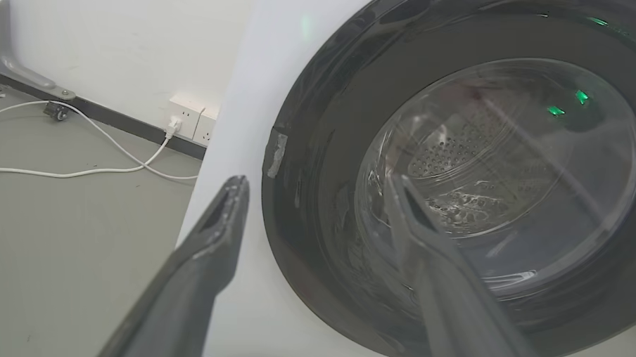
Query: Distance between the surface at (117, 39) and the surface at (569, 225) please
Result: 1.087 meters.
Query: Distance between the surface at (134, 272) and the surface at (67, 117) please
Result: 0.620 meters.
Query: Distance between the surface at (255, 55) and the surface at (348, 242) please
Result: 0.231 meters.
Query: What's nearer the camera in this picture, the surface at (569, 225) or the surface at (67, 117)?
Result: The surface at (569, 225).
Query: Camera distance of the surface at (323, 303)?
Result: 0.442 meters.
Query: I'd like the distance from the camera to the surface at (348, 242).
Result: 0.412 meters.
